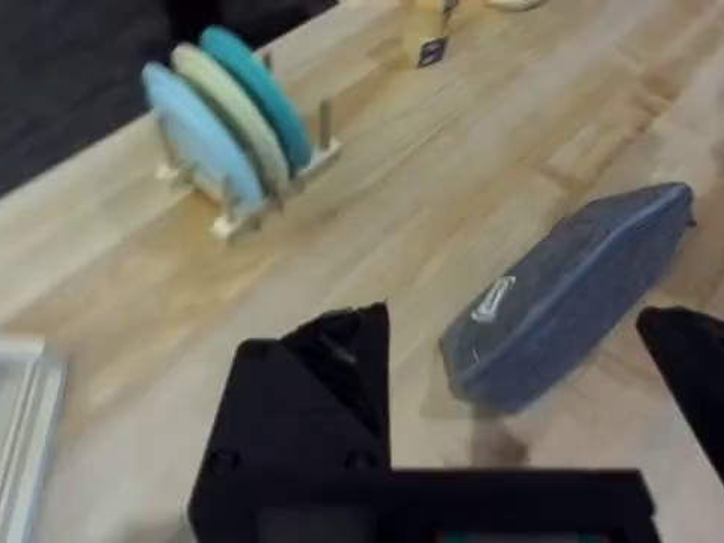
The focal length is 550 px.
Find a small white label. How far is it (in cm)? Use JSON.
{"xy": [483, 315], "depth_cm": 36.3}
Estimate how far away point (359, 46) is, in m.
0.541
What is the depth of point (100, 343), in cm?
37.5
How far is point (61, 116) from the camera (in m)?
1.499
